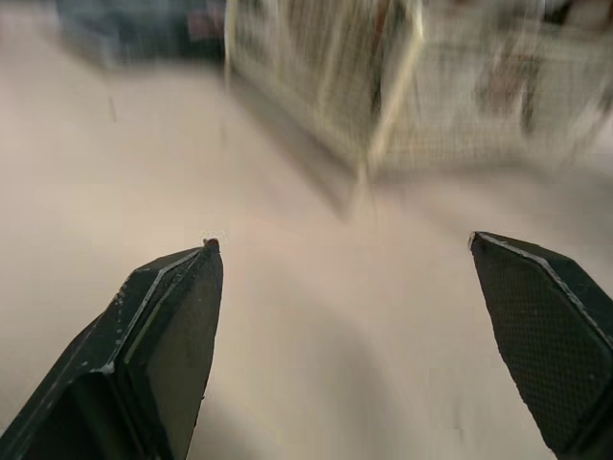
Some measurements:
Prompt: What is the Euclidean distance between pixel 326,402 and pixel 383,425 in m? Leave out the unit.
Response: 0.021

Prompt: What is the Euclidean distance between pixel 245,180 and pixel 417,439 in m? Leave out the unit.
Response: 0.168

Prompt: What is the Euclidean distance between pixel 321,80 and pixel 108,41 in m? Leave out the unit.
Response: 0.227

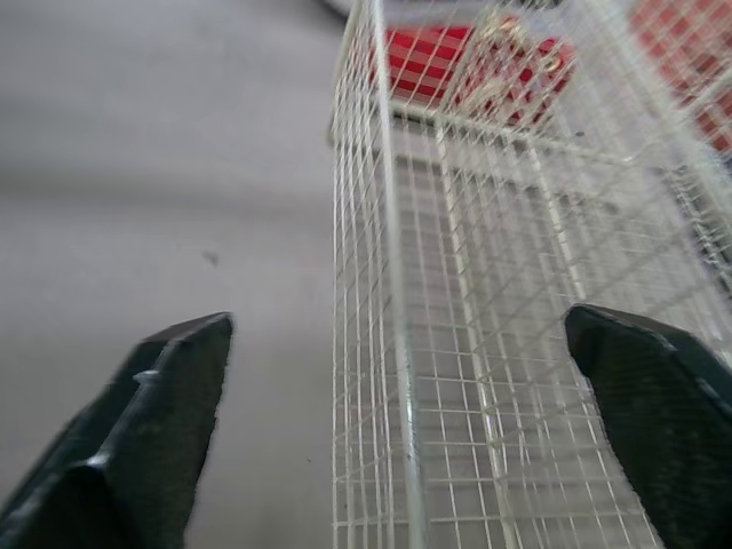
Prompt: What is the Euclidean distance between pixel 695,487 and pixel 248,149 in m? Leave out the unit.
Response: 0.239

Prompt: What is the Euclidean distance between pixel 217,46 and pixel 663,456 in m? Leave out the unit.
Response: 0.317

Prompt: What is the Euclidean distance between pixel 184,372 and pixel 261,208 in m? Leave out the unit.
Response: 0.165

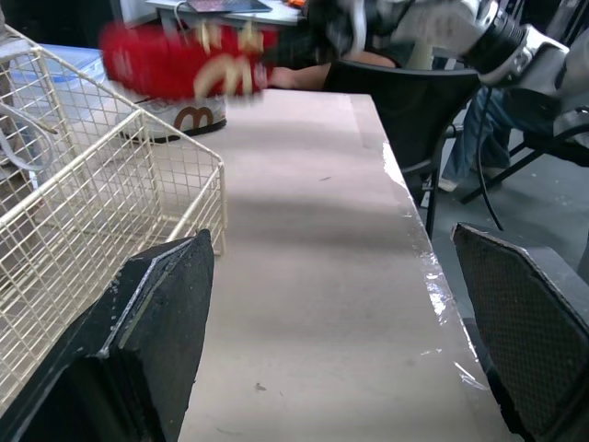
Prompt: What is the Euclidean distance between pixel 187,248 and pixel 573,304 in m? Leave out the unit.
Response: 0.075

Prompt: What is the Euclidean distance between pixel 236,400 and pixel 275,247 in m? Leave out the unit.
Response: 0.161

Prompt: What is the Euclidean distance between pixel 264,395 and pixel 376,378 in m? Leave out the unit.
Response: 0.087

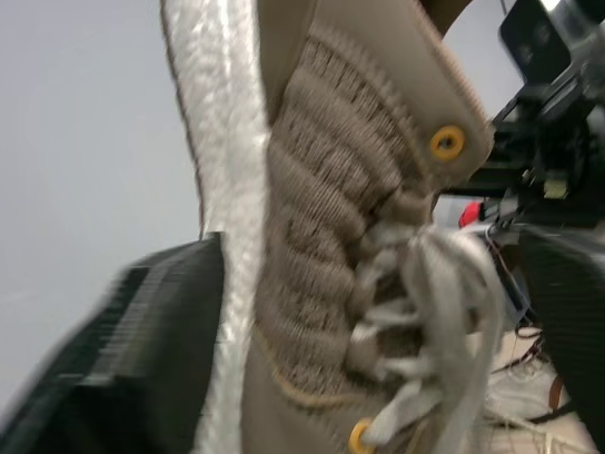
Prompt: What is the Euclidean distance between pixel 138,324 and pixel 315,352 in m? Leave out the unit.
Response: 0.047

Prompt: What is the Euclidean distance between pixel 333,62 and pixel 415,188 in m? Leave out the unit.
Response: 0.036

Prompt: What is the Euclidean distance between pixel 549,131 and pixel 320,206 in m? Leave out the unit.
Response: 0.103

